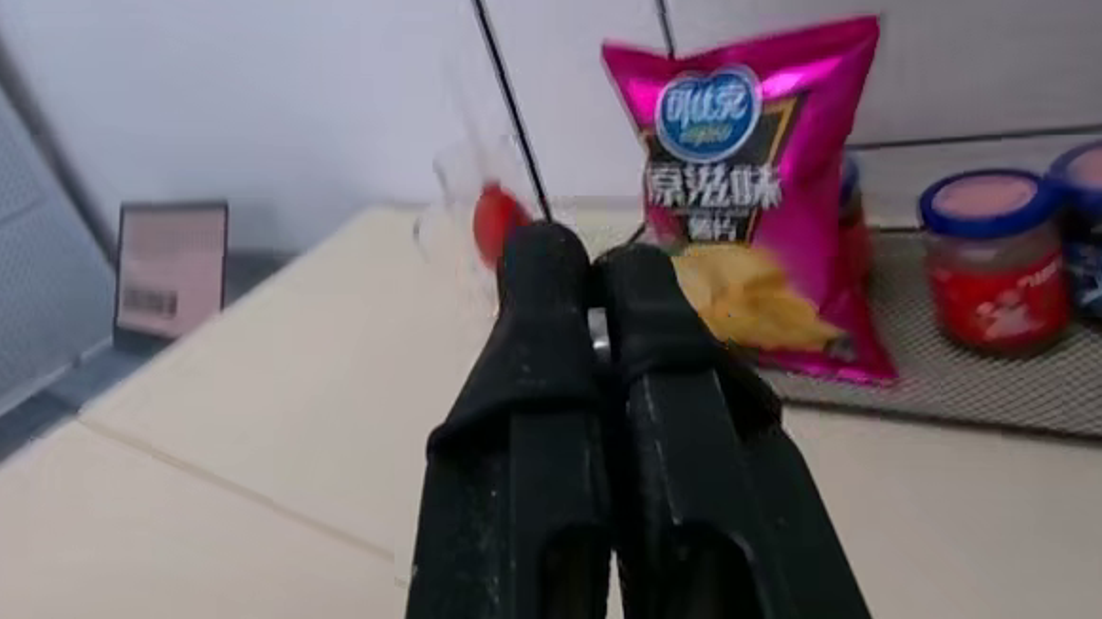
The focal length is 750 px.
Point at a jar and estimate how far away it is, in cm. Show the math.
Position in the image: (994, 262)
Edge pixels: (986, 169), (1003, 353)
Span in the image = sqrt((1003 - 986)**2 + (353 - 169)**2) = 185 px
True span ~ 9.2 cm
Depth = focal length * true span / span in the image = 750 * 9.2 / 185 = 37.3 cm
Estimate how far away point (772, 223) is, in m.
0.360
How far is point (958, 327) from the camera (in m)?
0.377
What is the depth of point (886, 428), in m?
0.359
